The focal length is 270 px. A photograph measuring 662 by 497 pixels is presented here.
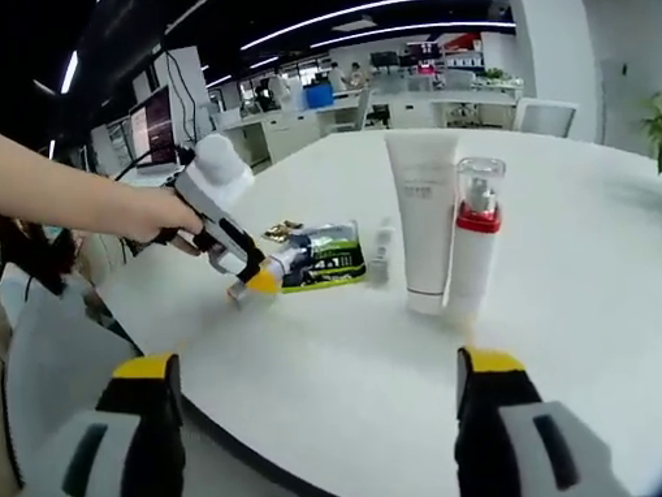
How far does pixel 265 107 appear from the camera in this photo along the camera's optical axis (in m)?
4.201

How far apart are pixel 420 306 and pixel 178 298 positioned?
0.357 m

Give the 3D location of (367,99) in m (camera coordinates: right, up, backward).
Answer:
(0.311, 1.215, -1.991)

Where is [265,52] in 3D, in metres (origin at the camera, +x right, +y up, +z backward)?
(-1.319, 4.075, -4.513)

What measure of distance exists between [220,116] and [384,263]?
3.889 meters

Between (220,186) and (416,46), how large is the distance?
5.192m

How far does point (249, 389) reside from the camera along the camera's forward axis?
24.1 centimetres

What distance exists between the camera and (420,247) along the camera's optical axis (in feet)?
0.782

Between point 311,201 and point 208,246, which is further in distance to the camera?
point 311,201

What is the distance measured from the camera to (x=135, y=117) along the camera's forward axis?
65.7 cm

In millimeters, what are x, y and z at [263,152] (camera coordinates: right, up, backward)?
(-1021, 1448, -3878)

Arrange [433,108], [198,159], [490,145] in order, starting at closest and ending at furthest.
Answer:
[198,159] < [490,145] < [433,108]

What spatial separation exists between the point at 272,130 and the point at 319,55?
133.54 inches

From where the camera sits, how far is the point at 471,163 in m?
0.188

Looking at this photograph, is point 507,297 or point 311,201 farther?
point 311,201

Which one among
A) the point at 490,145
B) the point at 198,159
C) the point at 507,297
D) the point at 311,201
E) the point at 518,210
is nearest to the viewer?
the point at 198,159

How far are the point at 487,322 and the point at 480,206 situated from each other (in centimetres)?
13.9

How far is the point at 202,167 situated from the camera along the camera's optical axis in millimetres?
235

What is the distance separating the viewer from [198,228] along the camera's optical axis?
26.1cm

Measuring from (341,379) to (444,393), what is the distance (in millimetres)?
97

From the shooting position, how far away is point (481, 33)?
11.882 feet

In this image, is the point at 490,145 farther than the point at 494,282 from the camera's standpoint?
Yes

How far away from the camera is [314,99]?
8.992 feet
